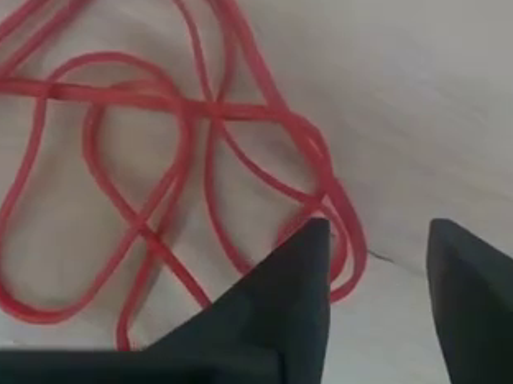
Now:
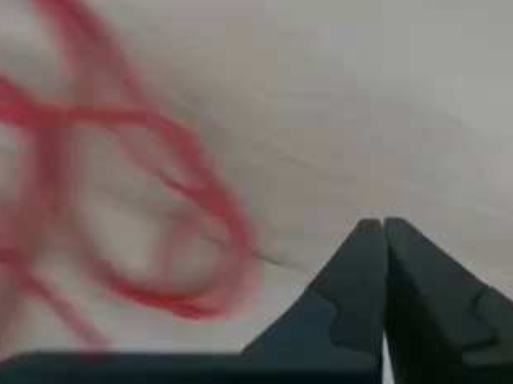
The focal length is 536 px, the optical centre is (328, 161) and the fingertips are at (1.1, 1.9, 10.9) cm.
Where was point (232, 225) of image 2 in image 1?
[345, 220]
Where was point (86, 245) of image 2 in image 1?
[218, 229]
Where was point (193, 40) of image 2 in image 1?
[328, 43]
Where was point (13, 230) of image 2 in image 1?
[155, 211]
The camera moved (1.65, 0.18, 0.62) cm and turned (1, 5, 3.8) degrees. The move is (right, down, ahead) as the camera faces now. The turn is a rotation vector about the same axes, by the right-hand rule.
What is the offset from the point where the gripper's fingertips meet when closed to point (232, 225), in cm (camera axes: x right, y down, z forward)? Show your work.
In image 1: (345, 220)
Lens distortion: small
Corrected for the turn = (345, 220) rotated by (-1, -5, -3.8) degrees = (302, 230)
Disparity in x = 302 - 232 = 70 px
Pixels from centre = 302 - 328 = -26 px
Depth = (focal length * move right - pixels from centre * move ahead) / disparity = (536 * 1.65 - (-26) * 0.62) / 70 = (884.4 - (-16.12)) / 70 = 900.52 / 70 = 12.9 cm
Right of the camera = (x - centre x) * depth / focal length = (232 - 328) * 12.9 / 536 = -2.3 cm
Down from the camera = (y - centre y) * depth / focal length = (225 - 161) * 12.9 / 536 = 1.5 cm
Offset = (right, down, depth) - fingertips = (-2.3, 1.5, 12.9) - (1.1, 1.9, 10.9) = (-3.4, -0.4, 2.0) cm
Between the fingers? no
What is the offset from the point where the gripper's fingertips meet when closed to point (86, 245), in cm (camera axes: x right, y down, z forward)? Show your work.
In image 1: (218, 229)
Lens distortion: small
Corrected for the turn = (218, 229) rotated by (-1, -5, -3.8) degrees = (173, 249)
Disparity in x = 173 - 86 = 87 px
Pixels from centre = 173 - 328 = -155 px
Depth = (focal length * move right - pixels from centre * move ahead) / disparity = (536 * 1.65 - (-155) * 0.62) / 87 = (884.4 - (-96.1)) / 87 = 980.5 / 87 = 11.3 cm
Right of the camera = (x - centre x) * depth / focal length = (86 - 328) * 11.3 / 536 = -5.1 cm
Down from the camera = (y - centre y) * depth / focal length = (245 - 161) * 11.3 / 536 = 1.8 cm
Offset = (right, down, depth) - fingertips = (-5.1, 1.8, 11.3) - (1.1, 1.9, 10.9) = (-6.2, -0.1, 0.4) cm
Between the fingers? no
